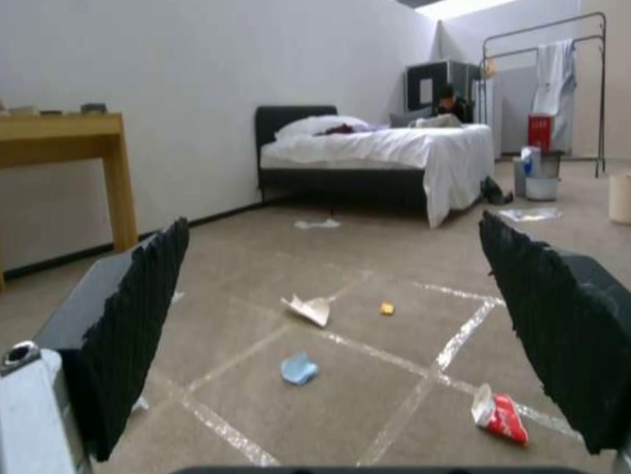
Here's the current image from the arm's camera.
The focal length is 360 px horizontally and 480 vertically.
farther from camera (point <171, 115> vs point <426, 75>)	point <426, 75>
depth of point <434, 421>	3.2 feet
point <437, 206> depth estimate	8.5 feet
more distant: point <304, 121> or point <38, 100>	point <304, 121>
sensor-to-point <276, 45> distance	13.0 feet
